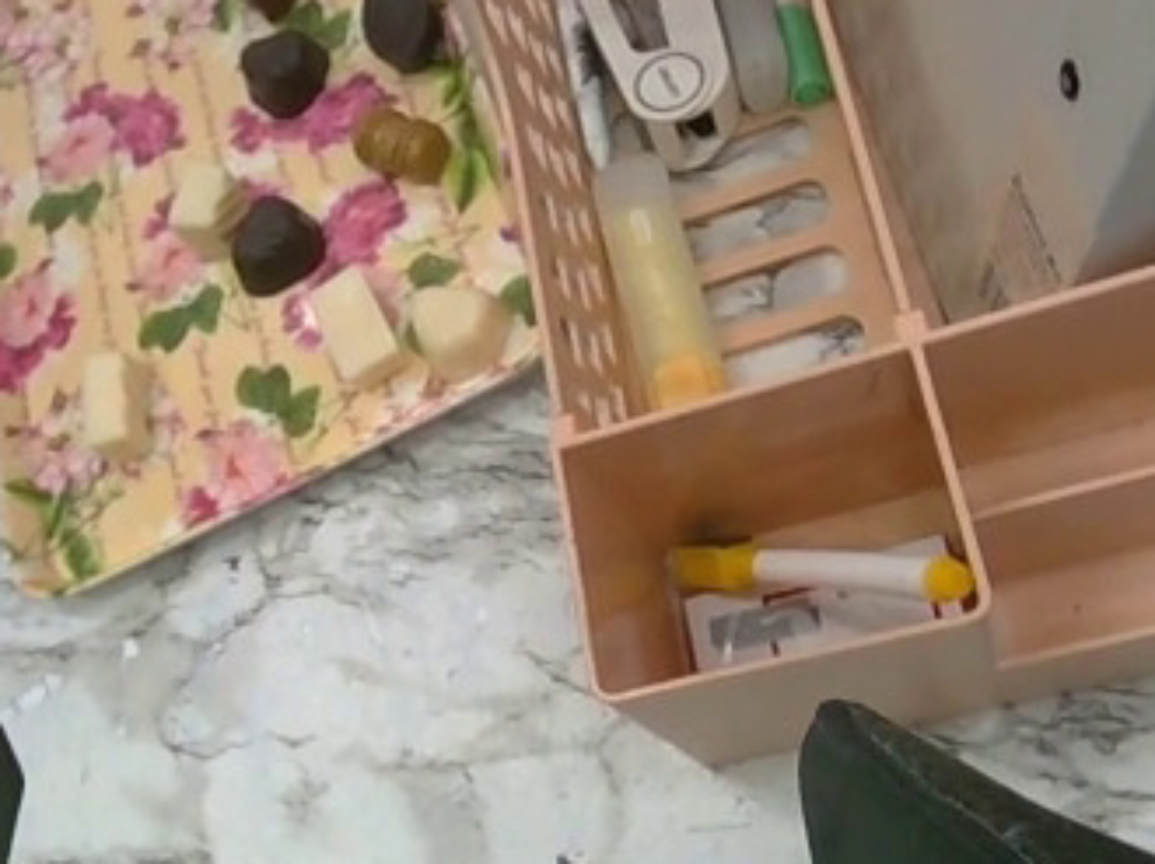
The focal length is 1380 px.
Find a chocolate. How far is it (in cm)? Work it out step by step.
Pixel: (278, 243)
Opposite edges: (246, 292), (301, 210)
Span in pixels = √((301 - 246)² + (292 - 210)²) = 99 px
Real span ≈ 3.4 cm
Distance from the camera = focal length × real span / span in pixels = 1380 × 3.4 / 99 = 47.4 cm
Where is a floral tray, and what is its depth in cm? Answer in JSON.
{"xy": [82, 61], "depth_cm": 55.4}
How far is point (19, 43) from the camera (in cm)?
57.5
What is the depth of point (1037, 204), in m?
0.29
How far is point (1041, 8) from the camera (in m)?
0.27
